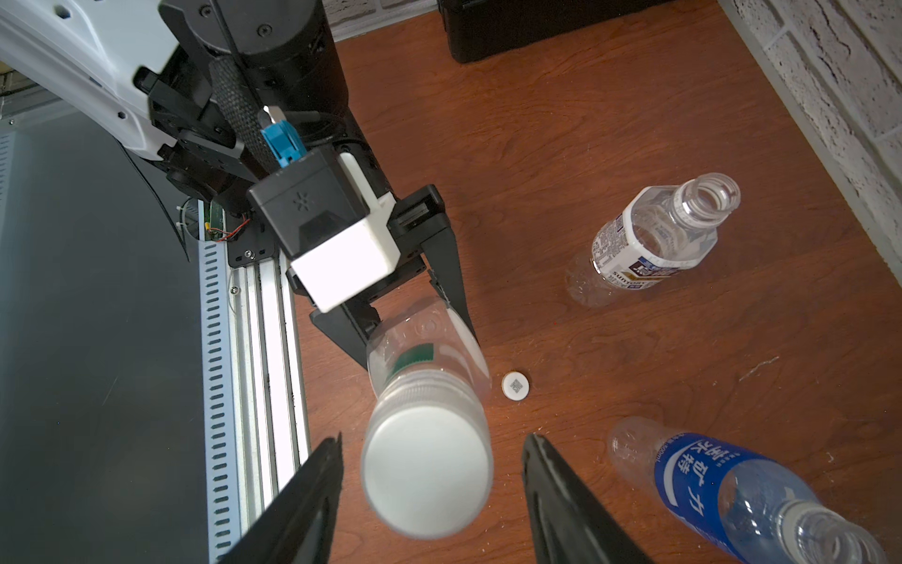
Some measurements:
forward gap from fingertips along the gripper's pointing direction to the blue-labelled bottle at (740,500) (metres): 0.05
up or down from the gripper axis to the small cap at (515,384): down
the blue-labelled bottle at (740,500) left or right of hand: right
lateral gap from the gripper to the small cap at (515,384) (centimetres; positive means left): -9
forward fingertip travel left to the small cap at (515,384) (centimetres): 22
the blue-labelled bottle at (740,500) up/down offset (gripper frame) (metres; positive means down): 0.11
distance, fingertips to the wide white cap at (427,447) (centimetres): 1
